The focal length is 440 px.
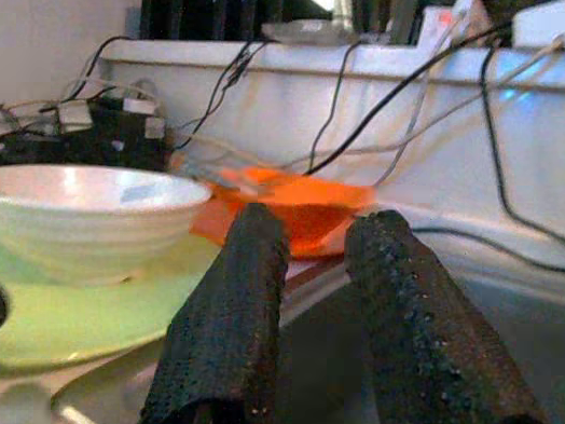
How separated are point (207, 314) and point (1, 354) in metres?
0.187

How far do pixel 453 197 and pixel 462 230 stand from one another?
0.042 metres

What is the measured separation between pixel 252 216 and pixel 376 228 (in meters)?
0.026

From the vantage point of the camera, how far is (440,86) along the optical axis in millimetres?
522

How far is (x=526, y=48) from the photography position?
0.446 m

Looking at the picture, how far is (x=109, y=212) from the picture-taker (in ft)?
0.792

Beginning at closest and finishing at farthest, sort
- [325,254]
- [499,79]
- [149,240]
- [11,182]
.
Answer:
[149,240]
[11,182]
[325,254]
[499,79]

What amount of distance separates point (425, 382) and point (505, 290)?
0.428 m

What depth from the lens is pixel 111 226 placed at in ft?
0.814

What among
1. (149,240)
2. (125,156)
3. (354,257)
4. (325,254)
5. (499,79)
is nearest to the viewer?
(354,257)

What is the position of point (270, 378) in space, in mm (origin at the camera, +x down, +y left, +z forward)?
(24, 2, 65)

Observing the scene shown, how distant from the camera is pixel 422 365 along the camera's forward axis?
0.062 meters

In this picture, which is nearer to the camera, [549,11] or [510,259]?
[549,11]

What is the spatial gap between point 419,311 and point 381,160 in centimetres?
52.3

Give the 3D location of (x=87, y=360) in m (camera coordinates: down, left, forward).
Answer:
(0.072, 0.095, 0.213)

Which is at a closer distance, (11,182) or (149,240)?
(149,240)

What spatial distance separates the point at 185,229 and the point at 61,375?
0.386 ft

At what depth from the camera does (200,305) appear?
6.8cm

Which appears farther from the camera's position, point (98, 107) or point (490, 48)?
point (98, 107)

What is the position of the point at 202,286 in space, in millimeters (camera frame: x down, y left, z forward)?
(12, 14, 74)

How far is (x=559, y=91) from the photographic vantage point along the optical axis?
18.24 inches

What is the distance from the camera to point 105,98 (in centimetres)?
74.1

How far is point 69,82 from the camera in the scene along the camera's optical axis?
0.822 meters
